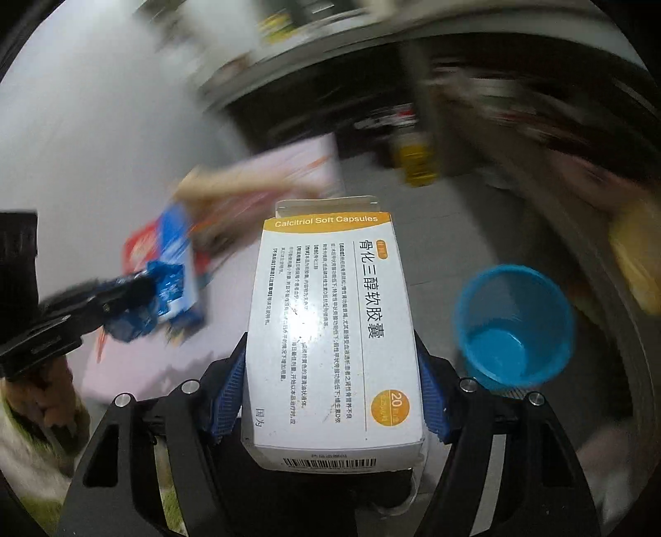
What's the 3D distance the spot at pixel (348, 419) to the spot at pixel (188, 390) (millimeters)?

roughly 57 millimetres

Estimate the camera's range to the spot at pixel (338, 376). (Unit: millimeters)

roughly 88 millimetres

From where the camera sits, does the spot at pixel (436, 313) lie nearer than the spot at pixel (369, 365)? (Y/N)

N

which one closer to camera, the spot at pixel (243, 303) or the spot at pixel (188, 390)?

the spot at pixel (188, 390)

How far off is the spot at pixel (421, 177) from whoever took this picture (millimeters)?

roughly 1054 millimetres

